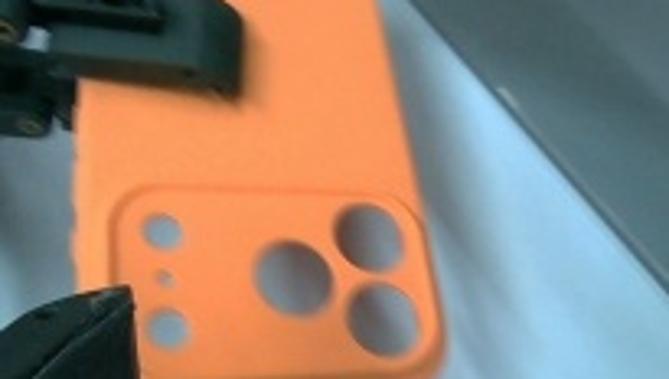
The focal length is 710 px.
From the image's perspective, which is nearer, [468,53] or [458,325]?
[458,325]

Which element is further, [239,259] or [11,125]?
[11,125]

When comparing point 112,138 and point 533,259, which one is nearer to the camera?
point 112,138

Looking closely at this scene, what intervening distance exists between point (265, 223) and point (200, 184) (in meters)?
0.016

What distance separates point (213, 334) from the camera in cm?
13.5

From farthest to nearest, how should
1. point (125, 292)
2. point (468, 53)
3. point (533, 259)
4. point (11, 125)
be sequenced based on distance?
1. point (468, 53)
2. point (533, 259)
3. point (11, 125)
4. point (125, 292)

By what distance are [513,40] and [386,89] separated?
0.079 metres

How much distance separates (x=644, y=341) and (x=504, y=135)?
0.076m

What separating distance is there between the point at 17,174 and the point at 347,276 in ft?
0.508

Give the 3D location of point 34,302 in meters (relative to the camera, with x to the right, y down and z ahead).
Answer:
(-0.091, 0.035, 0.225)

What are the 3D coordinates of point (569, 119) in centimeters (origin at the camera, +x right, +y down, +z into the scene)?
(7.3, -2.2, 21.7)

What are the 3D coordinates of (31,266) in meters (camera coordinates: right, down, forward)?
(-0.095, 0.025, 0.232)

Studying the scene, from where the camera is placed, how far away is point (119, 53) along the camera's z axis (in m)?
0.157

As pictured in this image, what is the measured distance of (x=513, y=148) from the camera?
0.217 m

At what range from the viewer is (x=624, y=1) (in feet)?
0.771

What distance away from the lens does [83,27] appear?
6.25 inches

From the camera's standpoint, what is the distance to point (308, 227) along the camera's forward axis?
150mm

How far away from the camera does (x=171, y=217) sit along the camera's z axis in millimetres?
147

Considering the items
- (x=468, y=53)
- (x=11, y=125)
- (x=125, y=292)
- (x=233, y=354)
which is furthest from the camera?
(x=468, y=53)

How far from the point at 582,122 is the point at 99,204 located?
0.143 m

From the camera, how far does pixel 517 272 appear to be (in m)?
0.196

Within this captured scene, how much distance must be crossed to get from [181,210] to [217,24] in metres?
0.044

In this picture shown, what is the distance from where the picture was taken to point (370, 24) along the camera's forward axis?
0.187 m
